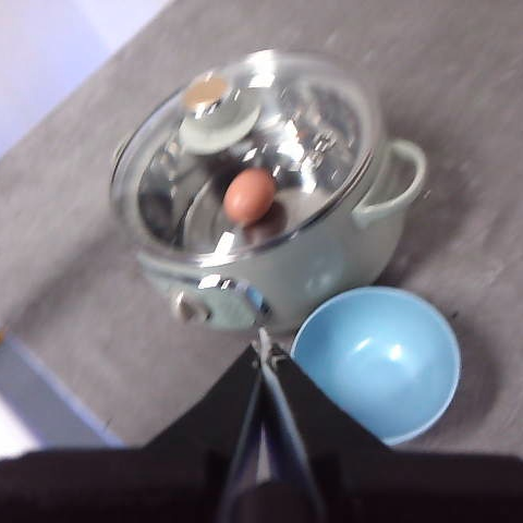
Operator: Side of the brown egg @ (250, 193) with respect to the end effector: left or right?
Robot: left
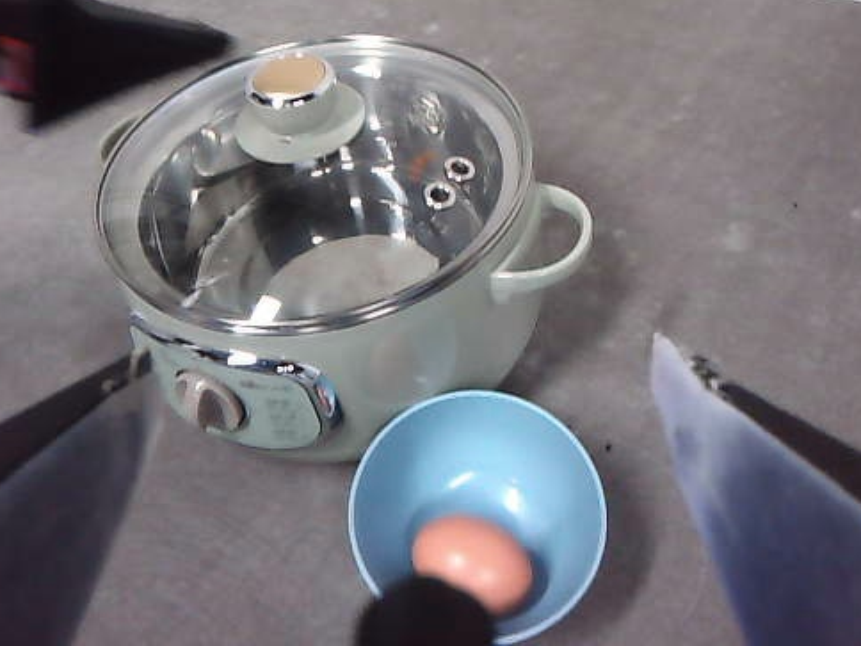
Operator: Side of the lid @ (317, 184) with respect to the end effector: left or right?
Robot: left
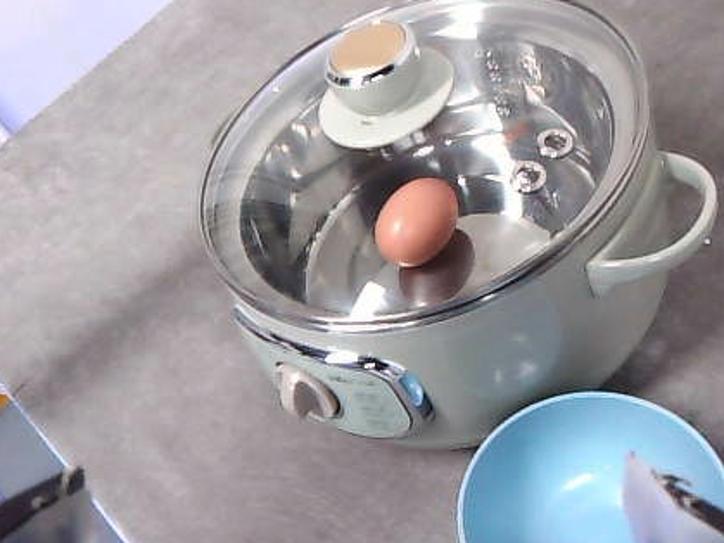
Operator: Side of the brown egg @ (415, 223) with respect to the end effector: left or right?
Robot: right
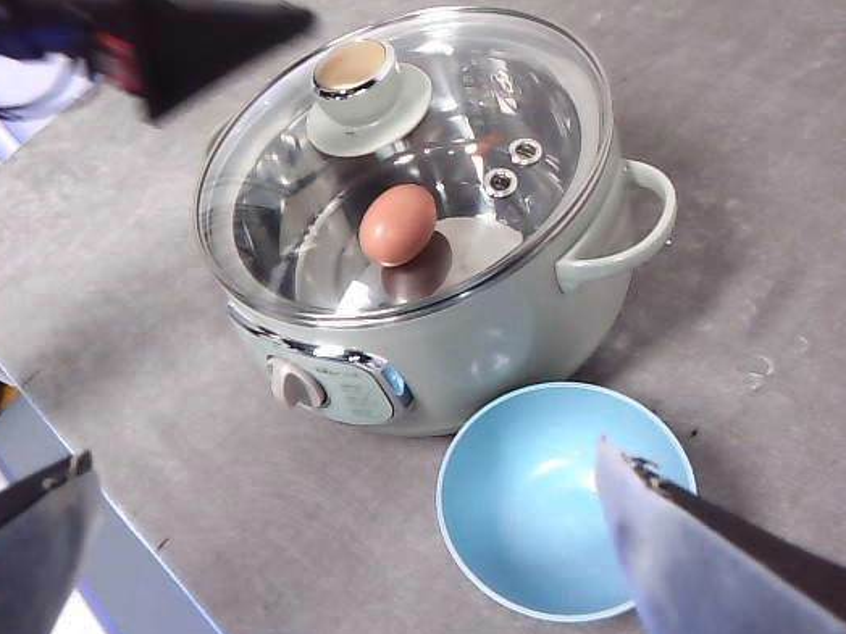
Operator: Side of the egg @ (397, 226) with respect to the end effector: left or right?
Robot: right
